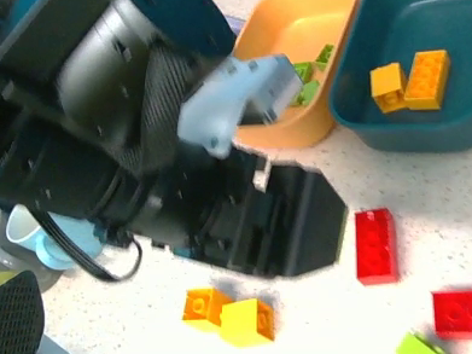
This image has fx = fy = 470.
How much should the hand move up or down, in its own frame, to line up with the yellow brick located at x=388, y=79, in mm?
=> down 112 mm
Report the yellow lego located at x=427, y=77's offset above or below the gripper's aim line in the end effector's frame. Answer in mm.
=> down 104 mm
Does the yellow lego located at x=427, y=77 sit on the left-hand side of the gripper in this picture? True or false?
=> false
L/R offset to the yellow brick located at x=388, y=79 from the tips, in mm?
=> right 130 mm
